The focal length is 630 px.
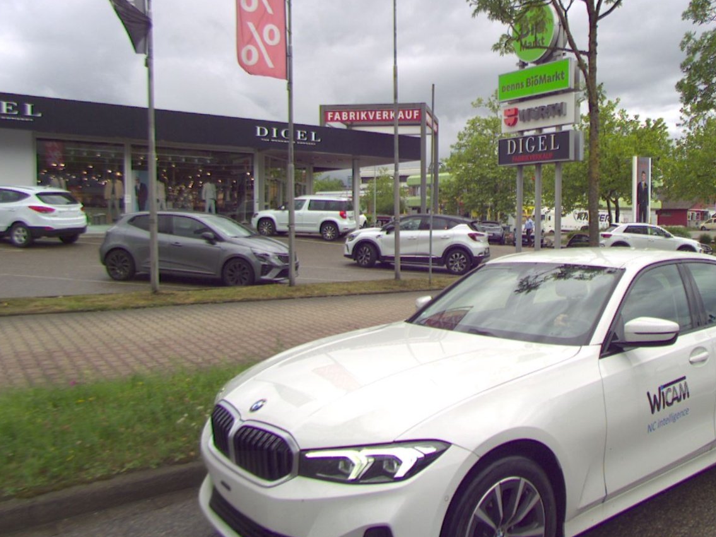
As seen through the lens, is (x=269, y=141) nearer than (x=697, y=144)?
Yes

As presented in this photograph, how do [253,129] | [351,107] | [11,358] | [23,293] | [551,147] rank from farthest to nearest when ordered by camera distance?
[351,107], [253,129], [551,147], [23,293], [11,358]

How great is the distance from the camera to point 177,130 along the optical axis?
23.8 meters

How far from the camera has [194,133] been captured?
79.1ft

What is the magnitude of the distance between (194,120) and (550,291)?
21.3 metres

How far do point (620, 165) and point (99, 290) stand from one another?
33207 mm

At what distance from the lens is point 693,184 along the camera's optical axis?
43.8 metres

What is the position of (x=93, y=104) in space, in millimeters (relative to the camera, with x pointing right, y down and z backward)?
(-8845, -5377, -22393)

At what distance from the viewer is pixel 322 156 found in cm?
2900

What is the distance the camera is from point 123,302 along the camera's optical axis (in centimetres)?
1042

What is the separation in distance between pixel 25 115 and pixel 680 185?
1687 inches

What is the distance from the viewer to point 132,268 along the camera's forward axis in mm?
13560

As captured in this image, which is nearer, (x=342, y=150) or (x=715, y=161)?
(x=342, y=150)

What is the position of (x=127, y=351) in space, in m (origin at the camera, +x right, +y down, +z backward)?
(-2.48, 0.86, -7.30)

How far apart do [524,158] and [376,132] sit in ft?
34.5

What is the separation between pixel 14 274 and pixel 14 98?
32.0ft

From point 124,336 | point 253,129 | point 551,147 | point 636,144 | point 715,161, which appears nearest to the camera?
point 124,336

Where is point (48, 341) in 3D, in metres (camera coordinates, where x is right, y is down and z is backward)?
(-3.53, 0.79, -7.83)

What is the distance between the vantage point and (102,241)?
1369 cm

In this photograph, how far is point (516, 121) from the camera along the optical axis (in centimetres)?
1915

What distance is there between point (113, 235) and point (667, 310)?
1195 cm

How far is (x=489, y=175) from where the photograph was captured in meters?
46.6

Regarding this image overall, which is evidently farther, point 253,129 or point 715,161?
point 715,161
